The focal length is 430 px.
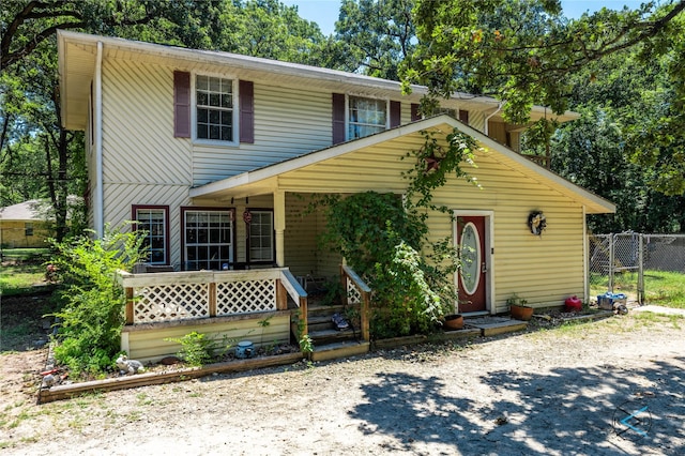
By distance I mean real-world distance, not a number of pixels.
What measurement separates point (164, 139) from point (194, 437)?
6621 mm

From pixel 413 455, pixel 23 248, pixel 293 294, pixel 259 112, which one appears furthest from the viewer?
pixel 23 248

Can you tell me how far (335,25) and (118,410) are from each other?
3140 centimetres

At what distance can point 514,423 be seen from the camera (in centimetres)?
449

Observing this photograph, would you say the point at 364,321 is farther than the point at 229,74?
No

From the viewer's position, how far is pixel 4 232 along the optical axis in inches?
1446

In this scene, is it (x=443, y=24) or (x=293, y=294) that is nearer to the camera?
(x=293, y=294)

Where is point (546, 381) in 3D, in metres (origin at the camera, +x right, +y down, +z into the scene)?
(2.72, 2.05, 5.80)

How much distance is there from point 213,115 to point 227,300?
463 cm

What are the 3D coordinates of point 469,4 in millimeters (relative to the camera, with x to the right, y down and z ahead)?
(2345, -4126, 8039)

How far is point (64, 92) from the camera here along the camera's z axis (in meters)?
10.7

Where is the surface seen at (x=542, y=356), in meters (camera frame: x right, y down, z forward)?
(3.21, 2.08, 7.00)

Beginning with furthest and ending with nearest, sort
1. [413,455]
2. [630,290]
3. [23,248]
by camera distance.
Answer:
[23,248], [630,290], [413,455]

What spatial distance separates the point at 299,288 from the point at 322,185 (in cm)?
197

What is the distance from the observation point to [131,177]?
8766mm

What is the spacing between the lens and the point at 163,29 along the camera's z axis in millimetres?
15945

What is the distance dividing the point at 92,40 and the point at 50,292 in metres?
8.36

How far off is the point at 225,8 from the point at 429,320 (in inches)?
633

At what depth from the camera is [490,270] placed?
9.77 m

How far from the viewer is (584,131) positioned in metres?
22.0

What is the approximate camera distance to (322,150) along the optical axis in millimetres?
7590

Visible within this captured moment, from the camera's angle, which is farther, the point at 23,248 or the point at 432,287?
the point at 23,248

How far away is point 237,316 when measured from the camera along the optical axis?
22.1 feet
